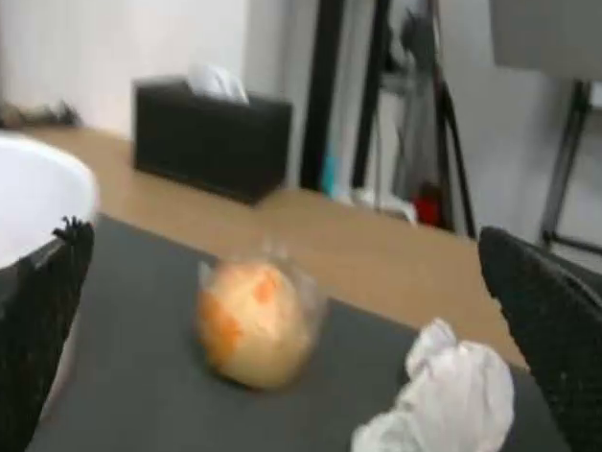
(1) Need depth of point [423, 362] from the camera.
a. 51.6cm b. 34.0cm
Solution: b.
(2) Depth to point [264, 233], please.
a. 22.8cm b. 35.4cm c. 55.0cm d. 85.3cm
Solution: c.
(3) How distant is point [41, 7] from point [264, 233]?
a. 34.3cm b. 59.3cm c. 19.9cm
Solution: b.
